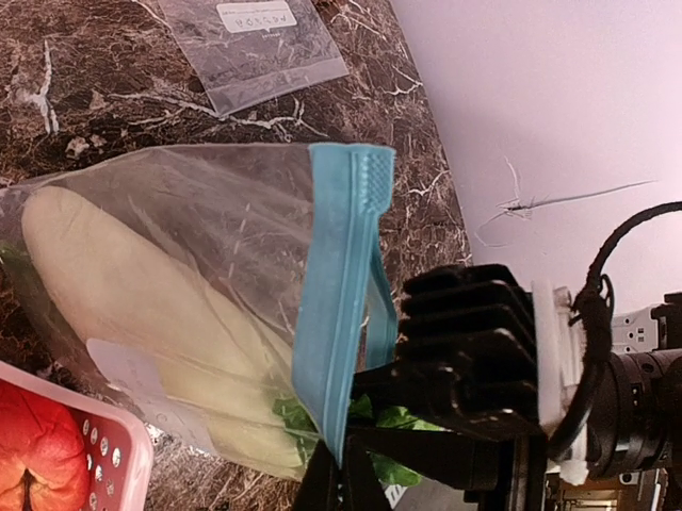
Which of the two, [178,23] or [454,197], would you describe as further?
[454,197]

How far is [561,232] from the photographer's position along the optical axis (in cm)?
64.0

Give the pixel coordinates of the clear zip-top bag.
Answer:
[193, 235]

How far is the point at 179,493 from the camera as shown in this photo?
0.646 ft

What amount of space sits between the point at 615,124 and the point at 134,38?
29.02 inches

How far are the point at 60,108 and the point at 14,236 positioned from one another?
88 mm

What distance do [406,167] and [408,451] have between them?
1.447ft

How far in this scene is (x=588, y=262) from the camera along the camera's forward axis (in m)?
0.624

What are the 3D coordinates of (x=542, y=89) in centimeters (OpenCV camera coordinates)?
(39.9, -31.6, 56.2)

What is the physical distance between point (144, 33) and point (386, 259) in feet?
1.128

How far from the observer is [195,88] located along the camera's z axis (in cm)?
25.2

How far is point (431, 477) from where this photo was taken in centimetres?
11.4

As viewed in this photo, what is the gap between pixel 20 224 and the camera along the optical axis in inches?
5.53

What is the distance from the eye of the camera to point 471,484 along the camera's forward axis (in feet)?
0.346

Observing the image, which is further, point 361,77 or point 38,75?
point 361,77

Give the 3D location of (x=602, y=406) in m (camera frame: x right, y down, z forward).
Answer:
(0.105, 0.058, 0.106)

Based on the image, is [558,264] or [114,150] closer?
[114,150]

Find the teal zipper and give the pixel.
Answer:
(339,309)

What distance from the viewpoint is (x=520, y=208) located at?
2.203 ft
